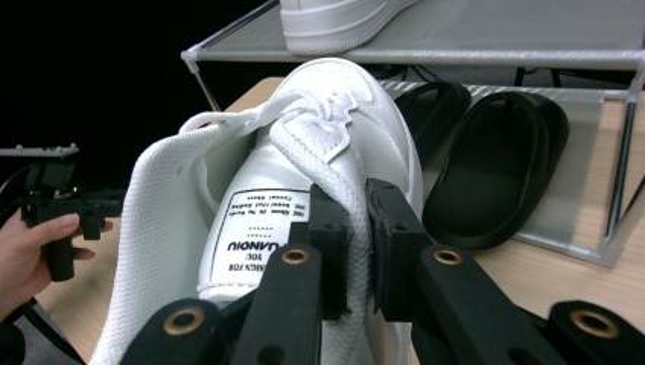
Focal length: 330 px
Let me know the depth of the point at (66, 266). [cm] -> Its depth is about 40.1 cm.
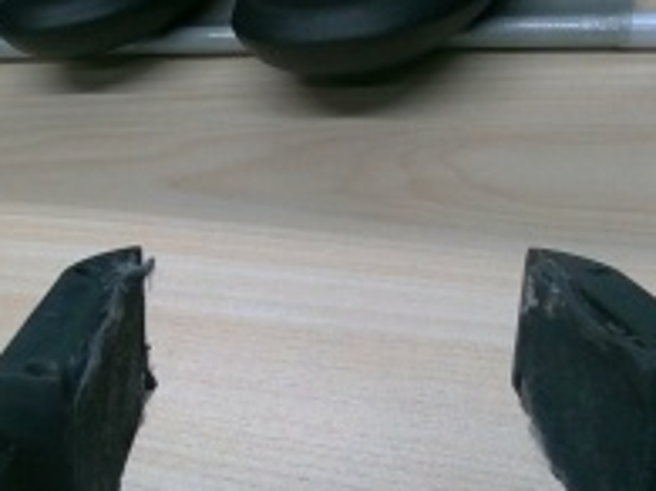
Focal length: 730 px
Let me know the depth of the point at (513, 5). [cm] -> Its depth is about 26.3 cm.
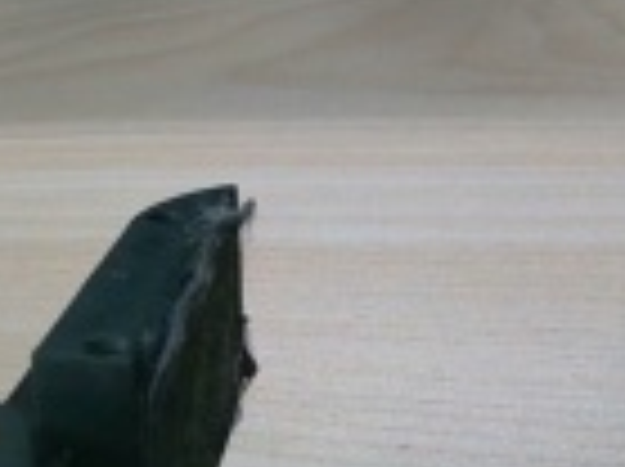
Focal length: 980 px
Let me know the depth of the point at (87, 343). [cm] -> Its depth is about 7.4 cm.
